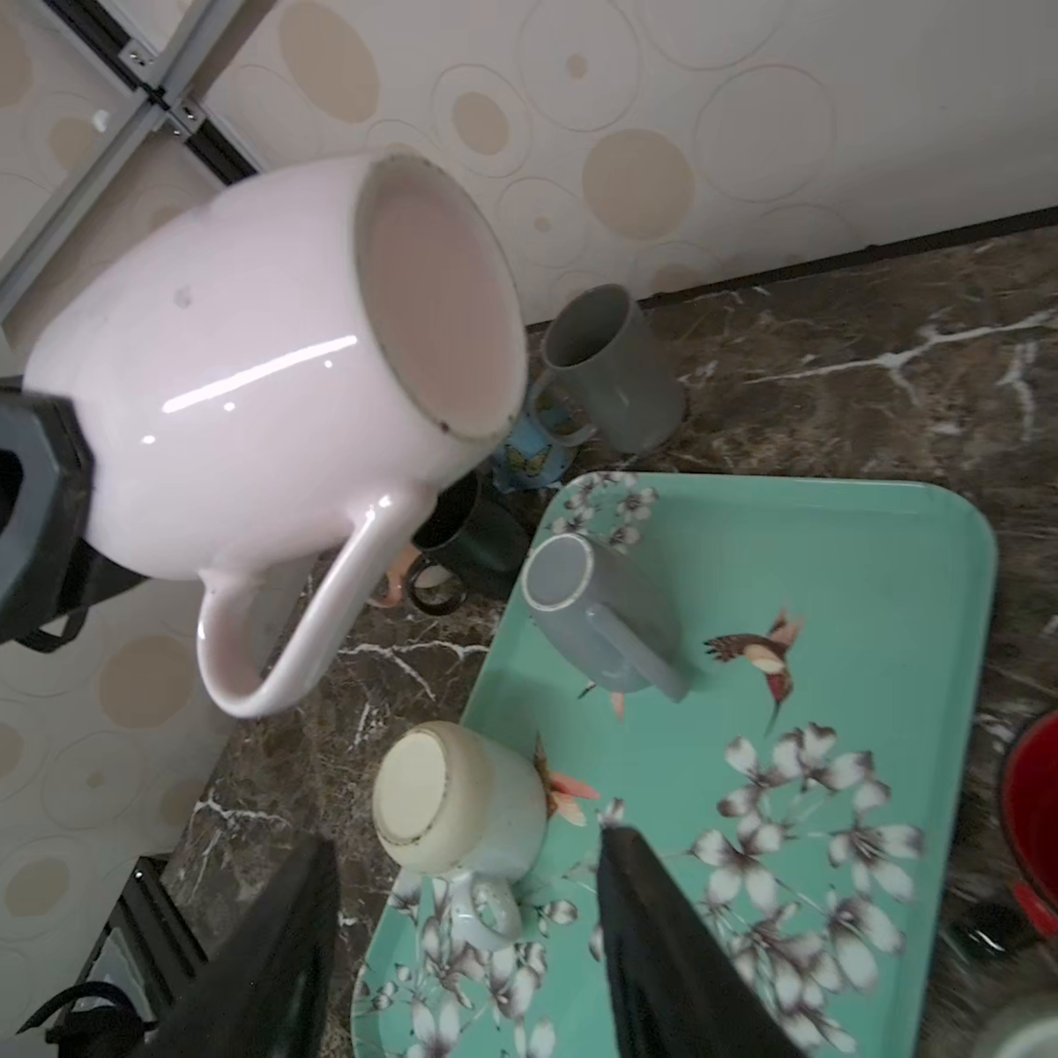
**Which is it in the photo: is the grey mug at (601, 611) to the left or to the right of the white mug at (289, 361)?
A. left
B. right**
B

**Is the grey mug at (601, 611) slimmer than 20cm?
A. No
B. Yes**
B

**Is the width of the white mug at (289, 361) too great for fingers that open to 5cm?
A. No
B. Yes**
B

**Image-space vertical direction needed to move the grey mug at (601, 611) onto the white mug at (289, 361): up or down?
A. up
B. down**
A

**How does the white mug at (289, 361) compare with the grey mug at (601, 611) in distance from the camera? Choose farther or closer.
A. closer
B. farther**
A

